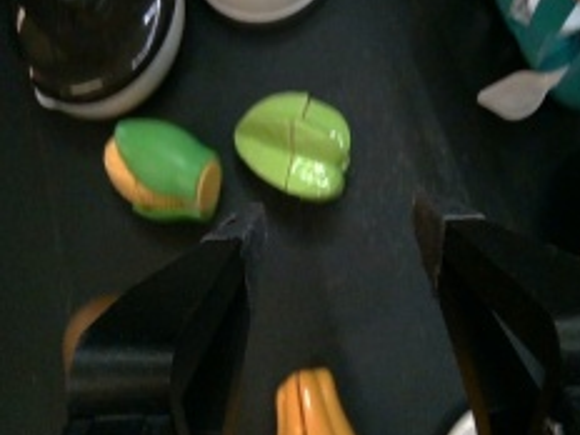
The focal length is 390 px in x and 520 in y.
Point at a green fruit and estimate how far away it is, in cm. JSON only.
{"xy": [301, 143], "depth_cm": 23.6}
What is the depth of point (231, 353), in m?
0.111
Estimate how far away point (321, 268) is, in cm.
25.2
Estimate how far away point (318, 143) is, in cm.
23.3
